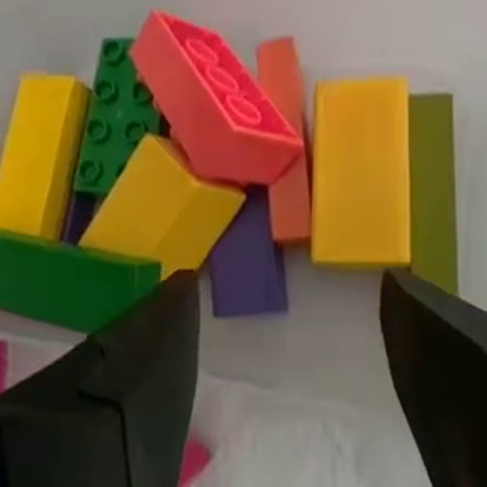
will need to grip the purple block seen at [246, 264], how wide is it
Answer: 2.4 centimetres wide.
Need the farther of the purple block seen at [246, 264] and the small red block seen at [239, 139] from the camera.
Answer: My answer is the purple block.
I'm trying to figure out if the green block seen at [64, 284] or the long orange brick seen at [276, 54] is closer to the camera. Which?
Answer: The green block is closer.
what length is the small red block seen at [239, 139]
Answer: It comes to about 7.0 centimetres.
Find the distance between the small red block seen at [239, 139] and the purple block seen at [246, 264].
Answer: They're about 4.9 centimetres apart.
